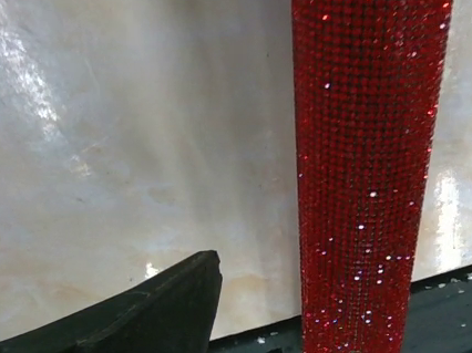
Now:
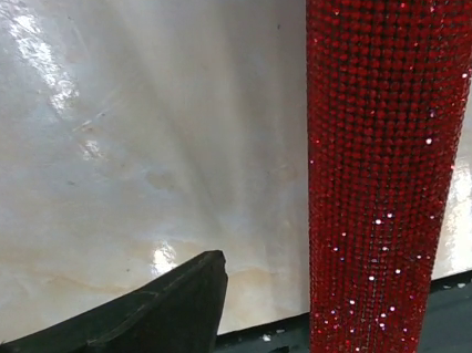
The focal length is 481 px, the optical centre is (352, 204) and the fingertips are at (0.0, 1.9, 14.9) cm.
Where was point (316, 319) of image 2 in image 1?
[307, 319]
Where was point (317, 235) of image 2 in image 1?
[306, 241]
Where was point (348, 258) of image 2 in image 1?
[335, 261]
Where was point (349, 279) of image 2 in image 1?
[336, 280]
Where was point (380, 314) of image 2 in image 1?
[366, 311]
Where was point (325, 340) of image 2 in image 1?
[316, 338]
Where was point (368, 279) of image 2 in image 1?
[353, 279]
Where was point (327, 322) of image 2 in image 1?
[317, 321]
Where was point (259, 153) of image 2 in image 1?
[253, 168]
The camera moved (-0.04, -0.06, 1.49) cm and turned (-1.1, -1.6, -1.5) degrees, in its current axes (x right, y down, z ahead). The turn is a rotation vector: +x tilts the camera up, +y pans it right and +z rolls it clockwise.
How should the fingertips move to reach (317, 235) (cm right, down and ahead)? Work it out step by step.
Same point in image 1: (306, 241)
Lens distortion: small
Corrected for the turn = (306, 241) rotated by (1.1, 1.6, 1.5) degrees = (319, 231)
Disparity in y = 231 - 235 = -4 px, too small to triangulate
Depth by eye ≈ 13.3 cm
Right of the camera = (x - centre x) · depth / focal length = (317 - 352) · 13.3 / 481 = -1.0 cm
Down from the camera = (y - centre y) · depth / focal length = (235 - 204) · 13.3 / 481 = 0.9 cm
From the fingertips = (right, down, depth) - fingertips = (-1.0, 0.9, 13.3) - (0.0, 1.9, 14.9) = (-1.0, -1.0, -1.6) cm
Would closing now pinch that exact spot? no
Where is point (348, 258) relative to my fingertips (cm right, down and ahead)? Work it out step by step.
Same point in image 1: (335, 261)
Lens distortion: small
Corrected for the turn = (335, 261) rotated by (1.1, 1.6, 1.5) degrees = (347, 251)
Disparity in y = 251 - 258 = -7 px, too small to triangulate
Depth by eye ≈ 12.8 cm
Right of the camera = (x - centre x) · depth / focal length = (348 - 352) · 12.8 / 481 = -0.1 cm
Down from the camera = (y - centre y) · depth / focal length = (258 - 204) · 12.8 / 481 = 1.4 cm
From the fingertips = (right, down, depth) - fingertips = (-0.1, 1.4, 12.8) - (0.0, 1.9, 14.9) = (-0.1, -0.5, -2.1) cm
Would closing now pinch that exact spot? no
